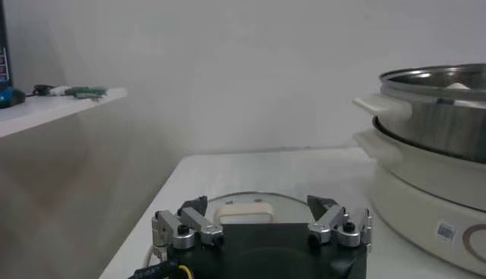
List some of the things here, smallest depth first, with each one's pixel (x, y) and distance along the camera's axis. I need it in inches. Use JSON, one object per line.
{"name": "blue black object", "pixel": [10, 96], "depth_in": 16.4}
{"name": "black cable", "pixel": [40, 89], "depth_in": 21.5}

